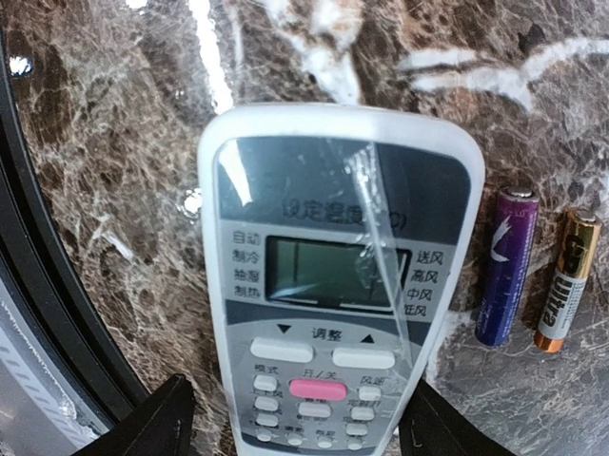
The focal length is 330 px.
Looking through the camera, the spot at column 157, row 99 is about seven centimetres away.
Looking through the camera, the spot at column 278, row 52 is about six centimetres away.
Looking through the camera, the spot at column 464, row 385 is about nine centimetres away.
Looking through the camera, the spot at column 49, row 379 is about thirteen centimetres away.
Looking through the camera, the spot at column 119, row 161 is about eight centimetres away.
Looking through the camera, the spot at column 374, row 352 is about seven centimetres away.
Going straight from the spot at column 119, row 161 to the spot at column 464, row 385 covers thirteen centimetres.
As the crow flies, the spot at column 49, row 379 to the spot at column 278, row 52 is nineteen centimetres.
